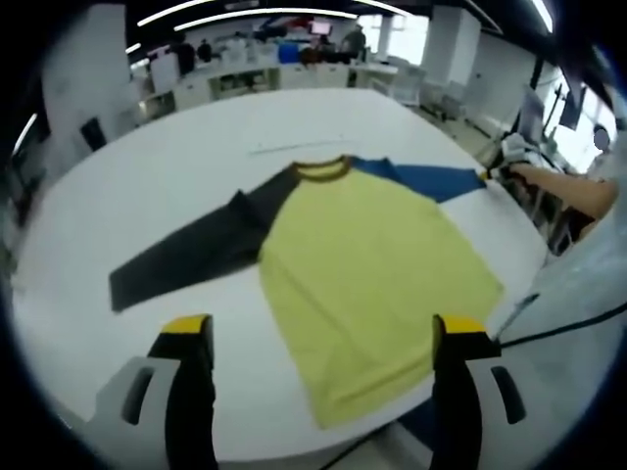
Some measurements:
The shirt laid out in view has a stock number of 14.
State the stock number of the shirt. 14
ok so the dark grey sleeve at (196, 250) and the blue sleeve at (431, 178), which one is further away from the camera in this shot The blue sleeve
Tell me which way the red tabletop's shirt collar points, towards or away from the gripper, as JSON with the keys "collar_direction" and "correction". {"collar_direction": "away from the gripper", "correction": "the tabletop is white, not red"}
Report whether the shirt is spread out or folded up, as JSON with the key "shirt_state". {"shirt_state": "spread out"}
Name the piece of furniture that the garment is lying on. A white table
